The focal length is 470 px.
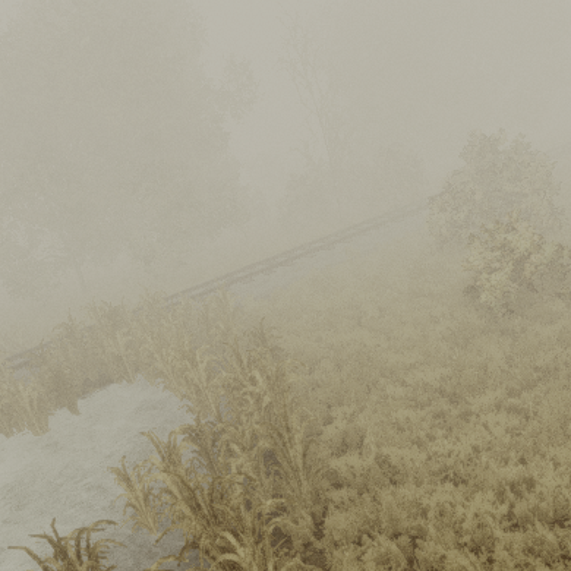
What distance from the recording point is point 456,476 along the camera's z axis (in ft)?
20.7

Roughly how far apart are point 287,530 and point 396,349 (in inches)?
204

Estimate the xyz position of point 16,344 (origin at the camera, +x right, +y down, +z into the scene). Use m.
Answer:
(-10.99, 2.47, 18.53)

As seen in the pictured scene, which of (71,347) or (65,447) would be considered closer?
(65,447)

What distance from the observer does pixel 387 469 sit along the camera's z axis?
254 inches

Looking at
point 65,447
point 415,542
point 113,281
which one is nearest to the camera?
point 415,542

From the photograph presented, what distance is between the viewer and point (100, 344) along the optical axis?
13102 mm

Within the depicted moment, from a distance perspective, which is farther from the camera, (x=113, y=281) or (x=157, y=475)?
(x=113, y=281)

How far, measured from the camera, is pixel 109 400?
496 inches

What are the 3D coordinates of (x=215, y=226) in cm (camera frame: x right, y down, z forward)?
(-404, -325, 2761)

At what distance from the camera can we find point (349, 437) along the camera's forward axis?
758 centimetres

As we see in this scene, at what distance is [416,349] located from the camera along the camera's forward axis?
30.8 feet

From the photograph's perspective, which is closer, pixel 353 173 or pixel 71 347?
pixel 71 347

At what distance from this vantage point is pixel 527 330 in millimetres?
9777

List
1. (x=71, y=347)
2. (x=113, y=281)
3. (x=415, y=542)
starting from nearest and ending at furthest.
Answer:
(x=415, y=542) → (x=71, y=347) → (x=113, y=281)

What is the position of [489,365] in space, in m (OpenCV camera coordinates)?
(3.60, 1.45, 8.33)

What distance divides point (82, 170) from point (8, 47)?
6.90 m

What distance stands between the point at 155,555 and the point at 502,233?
1005 cm

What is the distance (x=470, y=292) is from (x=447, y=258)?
382 cm

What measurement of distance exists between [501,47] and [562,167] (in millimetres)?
20374

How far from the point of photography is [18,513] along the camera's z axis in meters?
8.41
